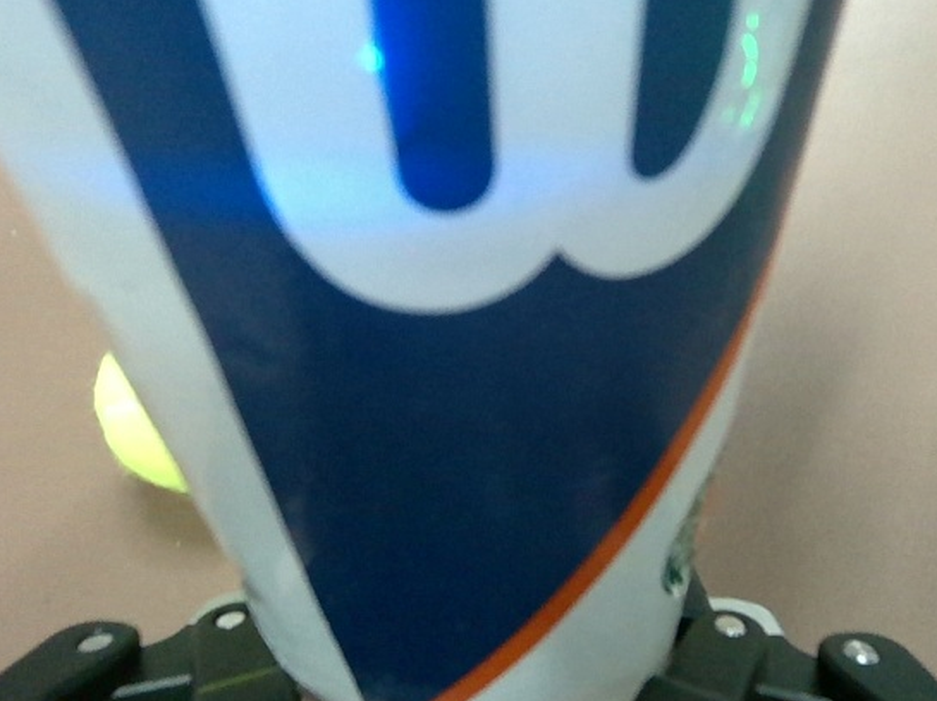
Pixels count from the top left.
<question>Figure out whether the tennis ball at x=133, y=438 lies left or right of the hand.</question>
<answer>left</answer>
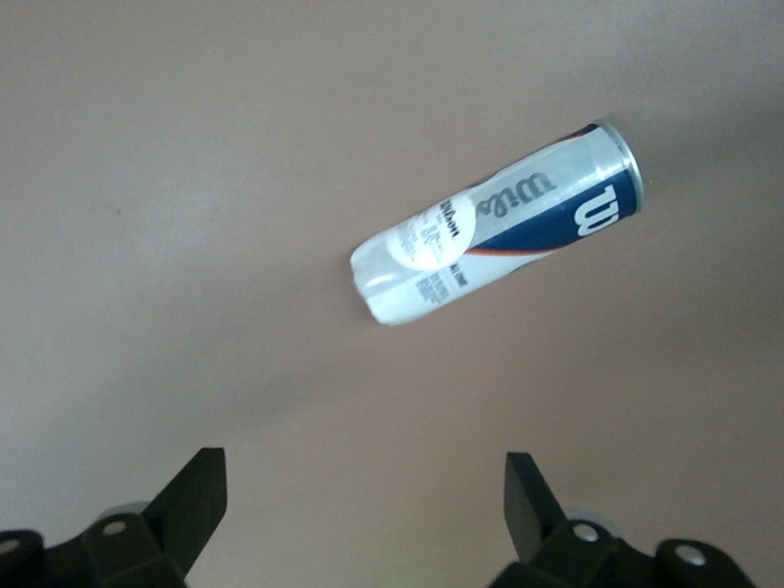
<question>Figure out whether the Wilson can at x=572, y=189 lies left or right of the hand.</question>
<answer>right</answer>
